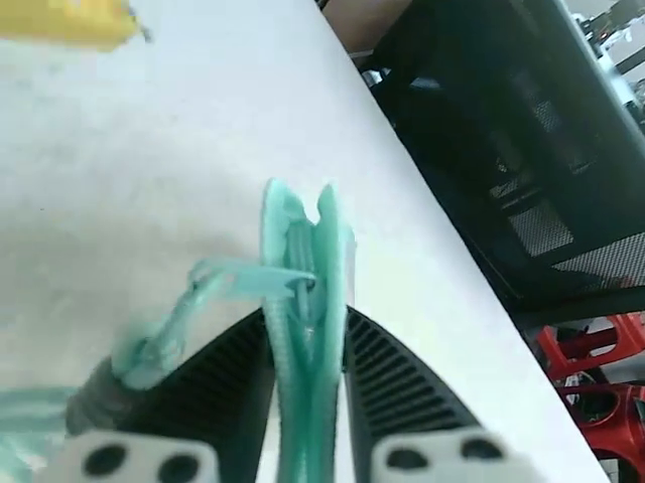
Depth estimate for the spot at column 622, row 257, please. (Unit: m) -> Its depth is about 0.497 metres.
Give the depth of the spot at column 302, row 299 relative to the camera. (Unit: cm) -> Its depth is about 13.0 centimetres.
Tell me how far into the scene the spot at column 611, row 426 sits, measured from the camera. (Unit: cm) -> Somewhere near 152.5 centimetres.
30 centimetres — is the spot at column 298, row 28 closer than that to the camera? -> no
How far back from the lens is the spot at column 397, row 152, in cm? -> Roughly 49.2 centimetres.
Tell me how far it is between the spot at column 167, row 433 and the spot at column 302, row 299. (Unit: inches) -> My estimate is 2.2 inches.
